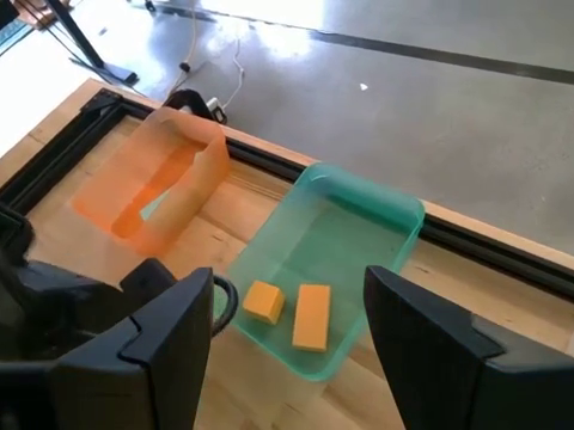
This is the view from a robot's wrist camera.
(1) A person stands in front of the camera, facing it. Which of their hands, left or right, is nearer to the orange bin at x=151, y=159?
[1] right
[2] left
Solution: 1
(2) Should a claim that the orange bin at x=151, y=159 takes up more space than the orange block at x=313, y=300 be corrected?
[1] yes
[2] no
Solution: 2
